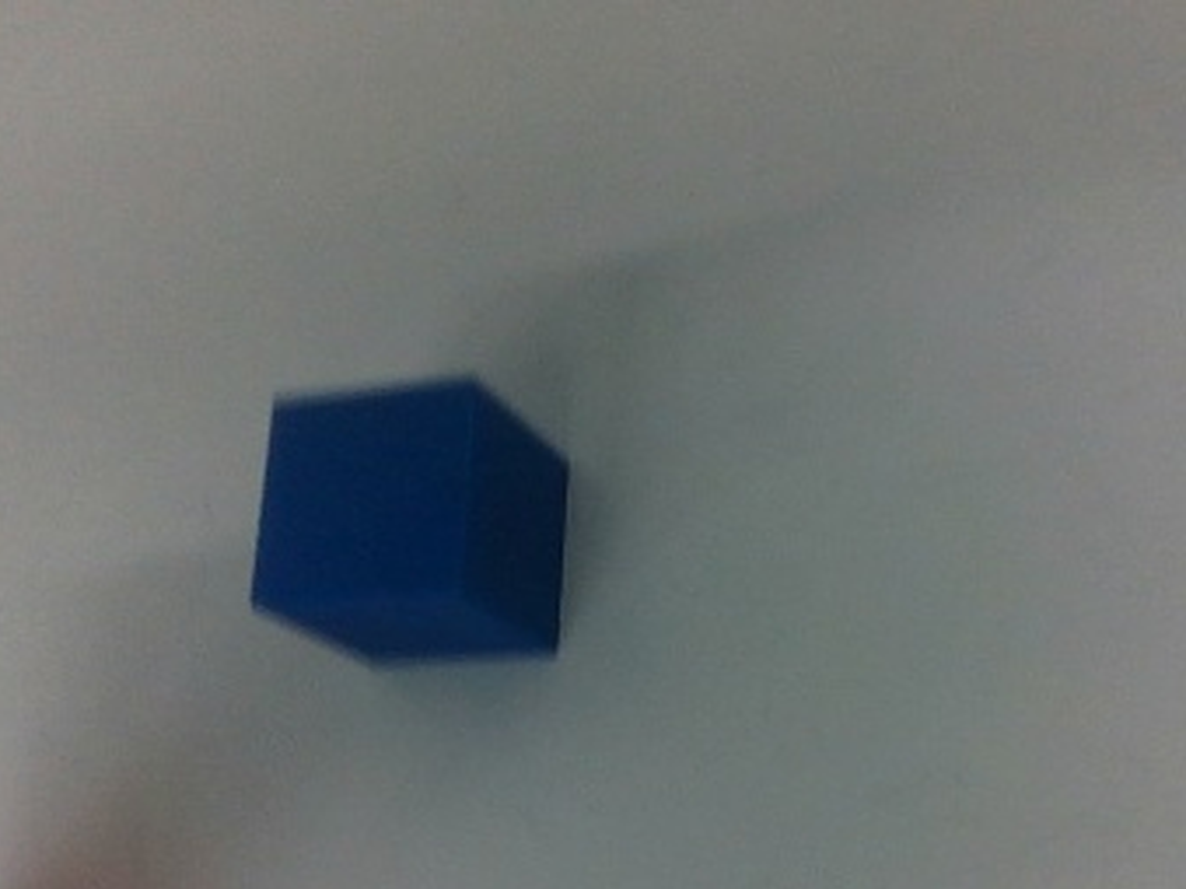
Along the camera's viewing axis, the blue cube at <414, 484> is 34 cm out.
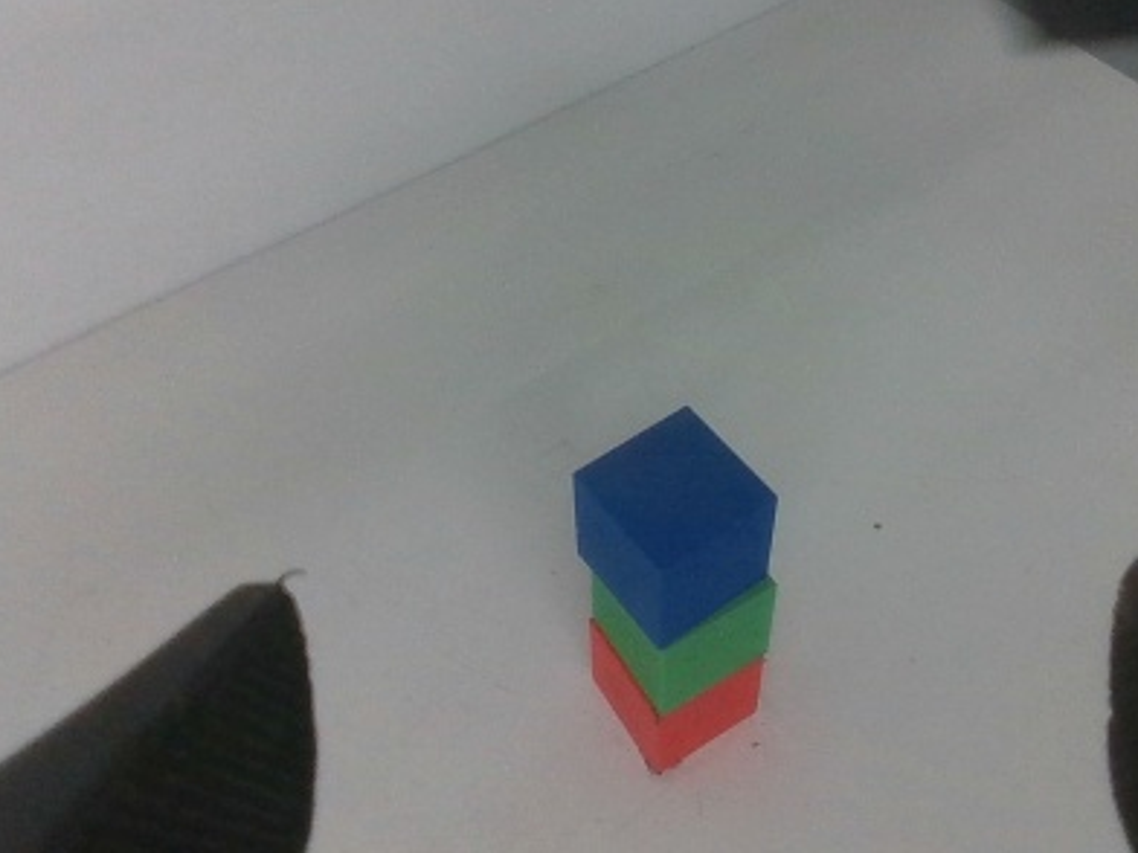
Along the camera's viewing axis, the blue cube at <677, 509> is 43 cm out.
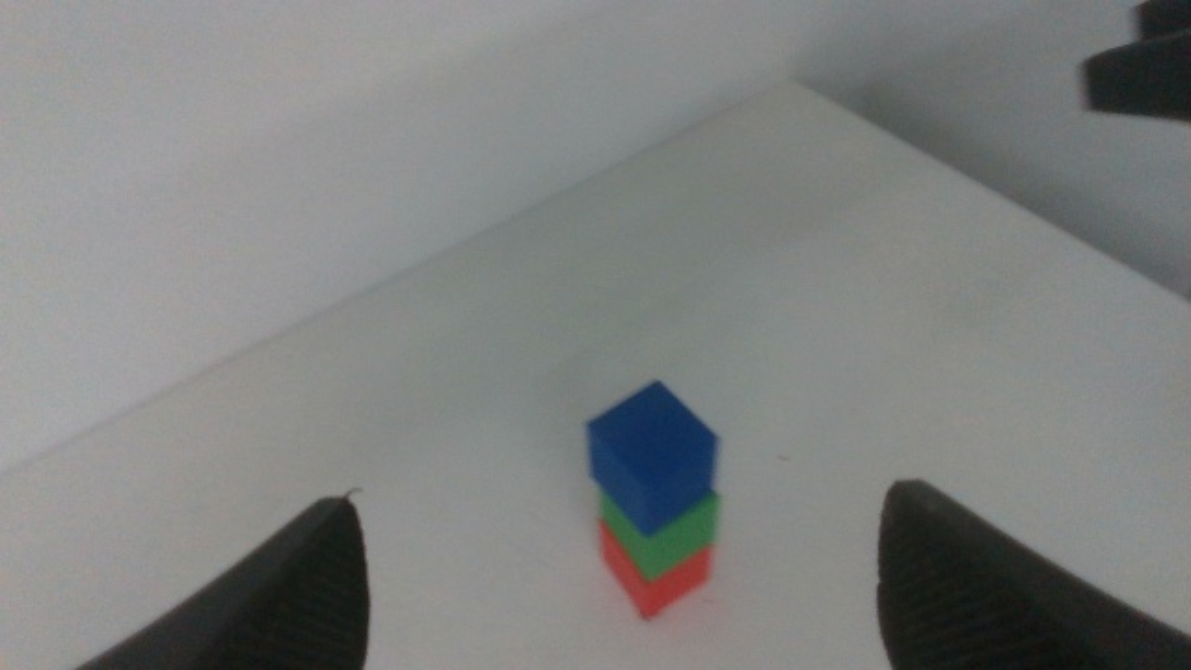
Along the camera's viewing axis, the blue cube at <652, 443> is 43 cm out.
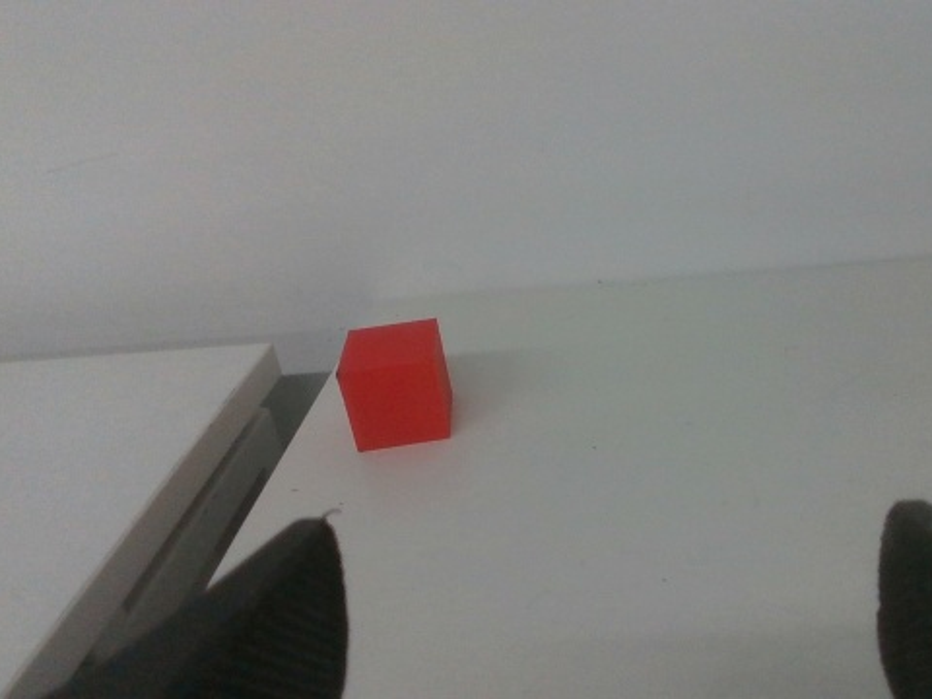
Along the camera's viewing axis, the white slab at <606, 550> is 39 cm out.
